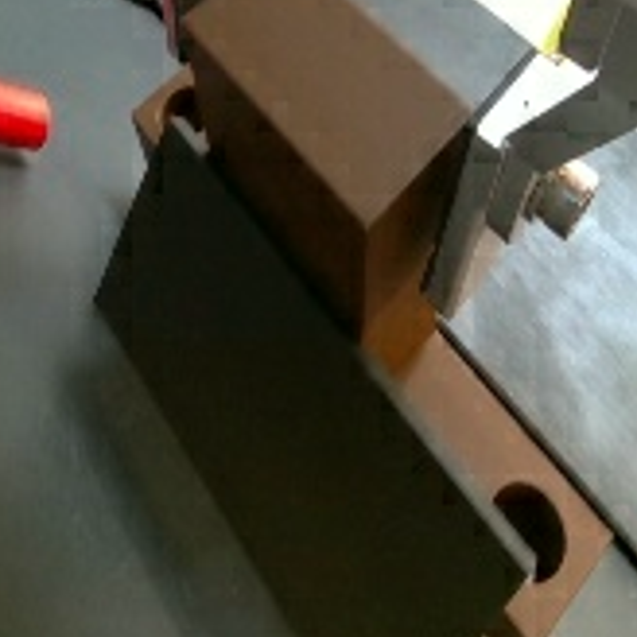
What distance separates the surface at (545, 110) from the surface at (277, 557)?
9.4 cm

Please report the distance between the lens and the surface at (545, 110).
10.0 cm

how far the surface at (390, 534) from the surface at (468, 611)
1.9 cm

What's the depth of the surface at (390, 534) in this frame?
13.2 cm

